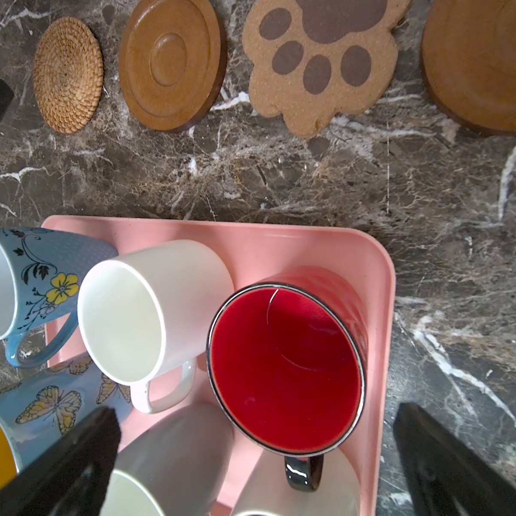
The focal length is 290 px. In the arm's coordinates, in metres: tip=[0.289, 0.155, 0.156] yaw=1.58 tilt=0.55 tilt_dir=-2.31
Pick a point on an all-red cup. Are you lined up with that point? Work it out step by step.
All-red cup: pixel (287, 332)
Where the gripper would land: (330, 306)
Gap right in the image: about -0.031 m
Gap up in the image: about -0.020 m
Image right, in the arm's axes = (cos(yaw), sin(yaw)) = (cos(1.58), sin(1.58)) = (-0.009, 1.000)
Image up, in the arm's axes = (-sin(yaw), cos(yaw)) = (-1.000, -0.009)
Move = gap right * image right + gap up * image up = -0.031 * (-0.009, 1.000) + (-0.020) * (-1.000, -0.009) = (0.020, -0.031) m
New position = tip + move = (0.289, 0.155) + (0.020, -0.031) = (0.309, 0.124) m
Length of the move = sqrt(0.020^2 + (-0.031)^2) = 0.037 m
Lined up (within 0.02 m)? 0.037 >= 0.02, so no
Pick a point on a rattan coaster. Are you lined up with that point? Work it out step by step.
Rattan coaster: pixel (66, 58)
Where the gripper would land: (330, 306)
Gap right in the image: about -0.275 m
Gap up in the image: about 0.224 m
Image right, in the arm's axes = (cos(yaw), sin(yaw)) = (cos(1.58), sin(1.58)) = (-0.009, 1.000)
Image up, in the arm's axes = (-sin(yaw), cos(yaw)) = (-1.000, -0.009)
Move = gap right * image right + gap up * image up = -0.275 * (-0.009, 1.000) + 0.224 * (-1.000, -0.009) = (-0.222, -0.277) m
New position = tip + move = (0.289, 0.155) + (-0.222, -0.277) = (0.067, -0.122) m
Length of the move = sqrt((-0.222)^2 + (-0.277)^2) = 0.355 m
Lined up (within 0.02 m)? 0.355 >= 0.02, so no
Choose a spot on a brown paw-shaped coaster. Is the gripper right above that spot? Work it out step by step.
Brown paw-shaped coaster: pixel (322, 50)
Where the gripper would land: (330, 306)
Gap right in the image: about -0.008 m
Gap up in the image: about 0.174 m
Image right, in the arm's axes = (cos(yaw), sin(yaw)) = (cos(1.58), sin(1.58)) = (-0.009, 1.000)
Image up, in the arm's axes = (-sin(yaw), cos(yaw)) = (-1.000, -0.009)
Move = gap right * image right + gap up * image up = -0.008 * (-0.009, 1.000) + 0.174 * (-1.000, -0.009) = (-0.174, -0.010) m
New position = tip + move = (0.289, 0.155) + (-0.174, -0.010) = (0.115, 0.145) m
Length of the move = sqrt((-0.174)^2 + (-0.010)^2) = 0.174 m
Lined up (within 0.02 m)? 0.174 >= 0.02, so no
